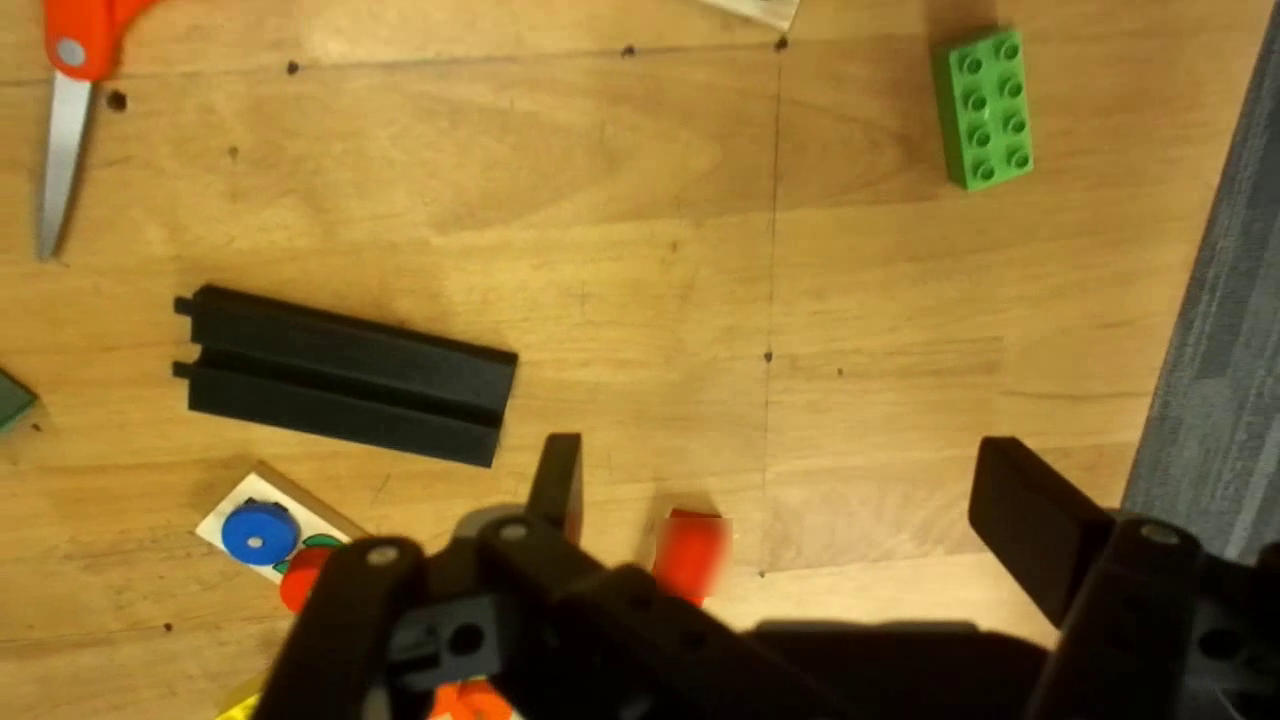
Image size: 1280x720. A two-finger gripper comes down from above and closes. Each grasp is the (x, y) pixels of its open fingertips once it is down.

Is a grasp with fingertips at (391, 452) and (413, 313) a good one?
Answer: Yes

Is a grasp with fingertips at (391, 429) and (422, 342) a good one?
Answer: No

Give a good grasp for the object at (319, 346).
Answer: [[348, 447], [369, 300]]

